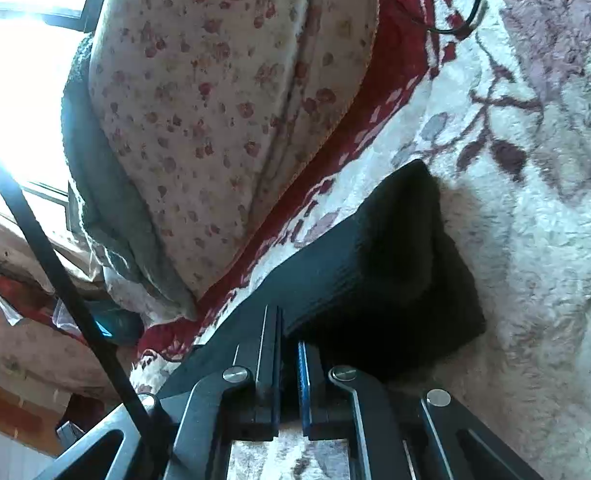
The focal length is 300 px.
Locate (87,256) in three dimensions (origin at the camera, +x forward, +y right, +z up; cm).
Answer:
(109.1, -91.1, -7.4)

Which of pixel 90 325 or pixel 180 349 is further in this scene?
pixel 180 349

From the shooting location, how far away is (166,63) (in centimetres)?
43.4

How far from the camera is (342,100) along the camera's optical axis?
36.2cm

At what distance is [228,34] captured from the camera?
386mm

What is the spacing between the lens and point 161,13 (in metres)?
0.370

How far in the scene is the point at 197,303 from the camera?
733mm

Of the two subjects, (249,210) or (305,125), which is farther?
(249,210)

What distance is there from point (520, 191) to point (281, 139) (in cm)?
35.6

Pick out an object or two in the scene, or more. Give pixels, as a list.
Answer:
- pants [401, 263]

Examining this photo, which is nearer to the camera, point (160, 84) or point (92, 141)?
point (160, 84)

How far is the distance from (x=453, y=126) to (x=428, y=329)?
0.131m

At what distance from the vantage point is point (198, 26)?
1.262 feet

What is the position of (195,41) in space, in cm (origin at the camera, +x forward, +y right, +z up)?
(40.3, -16.3, 33.4)

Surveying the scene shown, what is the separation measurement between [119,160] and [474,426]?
0.749m

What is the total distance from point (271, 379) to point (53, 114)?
164.6 centimetres

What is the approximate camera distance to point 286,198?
447 mm

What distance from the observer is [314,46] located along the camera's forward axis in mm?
328
